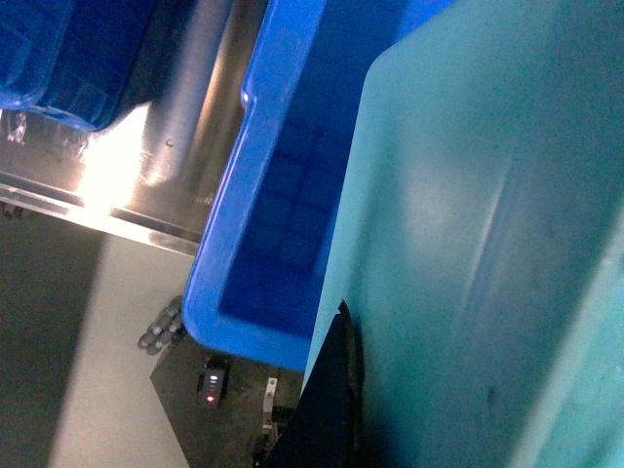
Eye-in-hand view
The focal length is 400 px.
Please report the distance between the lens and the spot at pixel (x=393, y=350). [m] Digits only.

0.076

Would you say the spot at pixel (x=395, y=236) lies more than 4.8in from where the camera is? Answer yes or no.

no

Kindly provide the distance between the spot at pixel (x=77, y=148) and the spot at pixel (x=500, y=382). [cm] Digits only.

56.8

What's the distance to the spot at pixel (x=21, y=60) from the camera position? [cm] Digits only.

32.5

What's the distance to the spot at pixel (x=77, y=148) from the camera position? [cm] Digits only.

49.4

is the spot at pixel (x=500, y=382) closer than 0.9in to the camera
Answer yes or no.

no

